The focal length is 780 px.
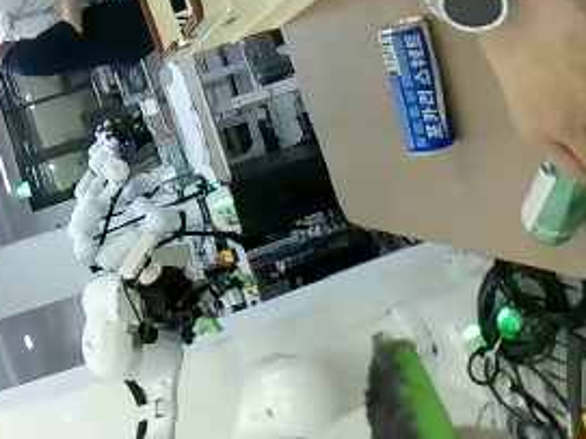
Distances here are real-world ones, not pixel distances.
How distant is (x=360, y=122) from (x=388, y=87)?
0.14 m

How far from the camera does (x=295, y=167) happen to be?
4146 millimetres

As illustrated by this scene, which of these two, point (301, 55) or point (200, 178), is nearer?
point (301, 55)

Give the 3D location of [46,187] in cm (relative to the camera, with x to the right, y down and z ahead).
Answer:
(-189.3, -24.0, 577.4)

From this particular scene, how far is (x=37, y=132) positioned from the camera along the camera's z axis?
224.76 inches

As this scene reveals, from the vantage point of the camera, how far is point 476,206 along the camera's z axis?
82.7cm

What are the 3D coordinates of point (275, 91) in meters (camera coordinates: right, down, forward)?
(-0.094, -0.743, 4.504)

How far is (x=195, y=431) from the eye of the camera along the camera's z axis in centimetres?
203.8

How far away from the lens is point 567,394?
92.6 cm

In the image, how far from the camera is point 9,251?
18.018ft

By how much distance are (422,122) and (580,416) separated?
43.2 centimetres

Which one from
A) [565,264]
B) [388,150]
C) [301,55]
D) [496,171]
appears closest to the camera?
[565,264]

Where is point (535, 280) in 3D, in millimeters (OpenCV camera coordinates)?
(319, 81, 988)

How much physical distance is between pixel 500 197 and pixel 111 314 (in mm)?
653

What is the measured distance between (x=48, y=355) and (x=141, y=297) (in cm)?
489.5

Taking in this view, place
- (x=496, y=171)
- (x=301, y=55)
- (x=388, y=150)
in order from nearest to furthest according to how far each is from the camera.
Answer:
(x=496, y=171) → (x=388, y=150) → (x=301, y=55)

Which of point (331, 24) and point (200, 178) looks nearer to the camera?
point (331, 24)

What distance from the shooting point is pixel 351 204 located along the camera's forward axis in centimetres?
125.8

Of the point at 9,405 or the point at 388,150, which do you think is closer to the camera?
the point at 388,150

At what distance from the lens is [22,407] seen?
6.200ft

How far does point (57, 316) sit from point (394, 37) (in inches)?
210.70

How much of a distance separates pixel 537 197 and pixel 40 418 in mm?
1626

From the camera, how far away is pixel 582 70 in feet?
1.59
